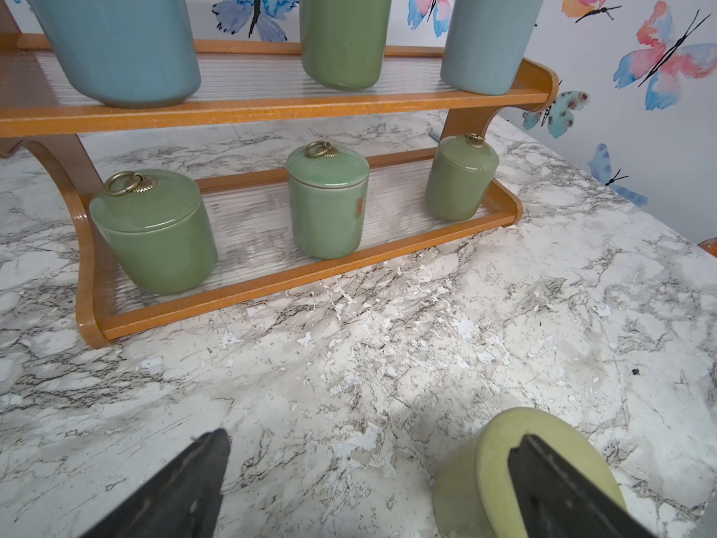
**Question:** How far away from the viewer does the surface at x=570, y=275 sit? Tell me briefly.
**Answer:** 389 mm or so.

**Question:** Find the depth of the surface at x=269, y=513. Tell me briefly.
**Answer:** Maybe 202 mm.

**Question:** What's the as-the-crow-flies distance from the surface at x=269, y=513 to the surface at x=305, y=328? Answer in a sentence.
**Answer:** It's about 135 mm.

